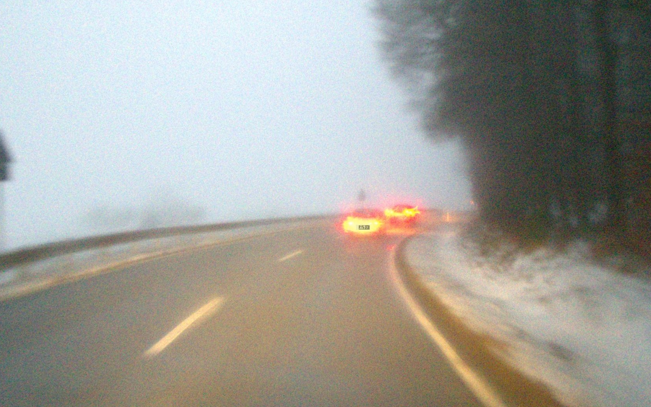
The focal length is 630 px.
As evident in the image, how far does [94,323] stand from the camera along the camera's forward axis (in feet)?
27.1

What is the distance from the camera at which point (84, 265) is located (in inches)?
584

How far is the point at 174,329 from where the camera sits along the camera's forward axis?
7.82m

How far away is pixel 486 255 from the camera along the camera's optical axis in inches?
800

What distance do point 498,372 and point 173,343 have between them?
3.55 m

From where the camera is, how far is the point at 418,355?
687cm

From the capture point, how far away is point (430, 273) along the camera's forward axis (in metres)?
14.8

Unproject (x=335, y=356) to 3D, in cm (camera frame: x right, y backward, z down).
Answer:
(10, -669, 155)

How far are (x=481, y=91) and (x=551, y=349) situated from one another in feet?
50.9

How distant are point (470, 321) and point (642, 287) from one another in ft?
12.8

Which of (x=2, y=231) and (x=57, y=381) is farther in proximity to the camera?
(x=2, y=231)

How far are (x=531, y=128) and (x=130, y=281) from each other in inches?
537

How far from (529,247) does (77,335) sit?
13.4m

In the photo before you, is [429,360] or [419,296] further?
[419,296]

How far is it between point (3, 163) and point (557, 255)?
13.0 meters

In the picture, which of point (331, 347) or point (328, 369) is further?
point (331, 347)

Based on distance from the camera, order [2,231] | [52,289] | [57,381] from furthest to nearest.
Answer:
1. [2,231]
2. [52,289]
3. [57,381]

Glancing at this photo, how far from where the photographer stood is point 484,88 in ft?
82.5

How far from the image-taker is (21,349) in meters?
6.66

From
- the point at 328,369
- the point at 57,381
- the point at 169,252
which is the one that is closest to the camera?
the point at 57,381

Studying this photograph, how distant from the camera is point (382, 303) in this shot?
1048 centimetres

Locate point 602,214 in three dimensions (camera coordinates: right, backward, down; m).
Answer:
(6.15, -14.13, 0.22)

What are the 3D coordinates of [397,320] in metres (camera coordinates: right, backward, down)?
(1.00, -8.83, 1.57)
